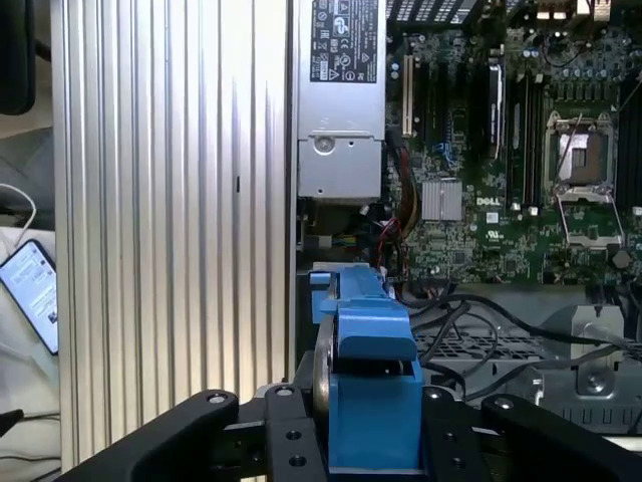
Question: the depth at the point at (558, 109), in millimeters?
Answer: 434

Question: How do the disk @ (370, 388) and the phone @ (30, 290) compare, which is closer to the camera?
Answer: disk

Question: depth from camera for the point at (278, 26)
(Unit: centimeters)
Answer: 46.3

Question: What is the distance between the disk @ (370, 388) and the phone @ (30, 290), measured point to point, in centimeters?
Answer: 63.9

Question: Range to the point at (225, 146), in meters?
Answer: 0.465

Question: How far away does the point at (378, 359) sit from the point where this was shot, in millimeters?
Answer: 103

